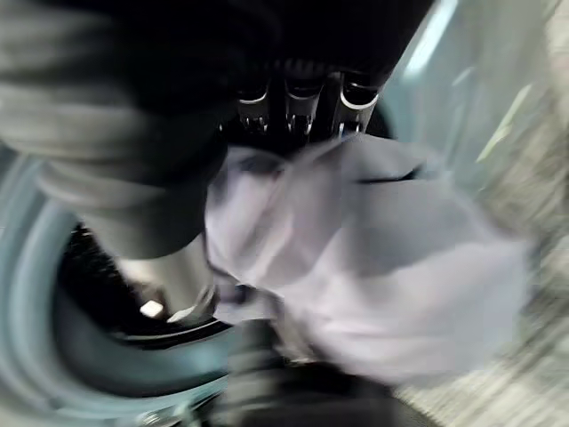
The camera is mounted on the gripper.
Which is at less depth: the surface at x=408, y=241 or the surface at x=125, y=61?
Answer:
the surface at x=125, y=61
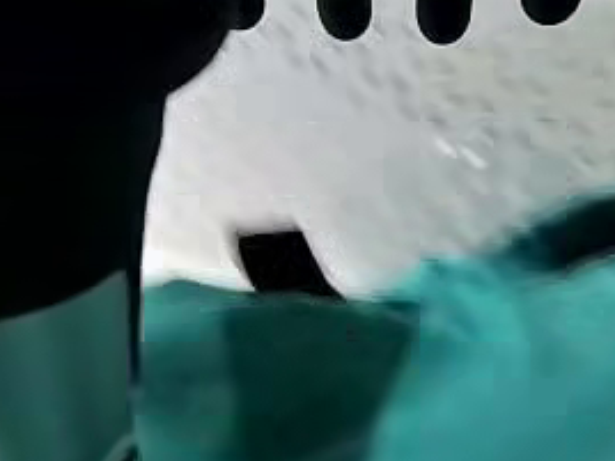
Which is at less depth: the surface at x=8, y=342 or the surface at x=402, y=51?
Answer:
the surface at x=8, y=342
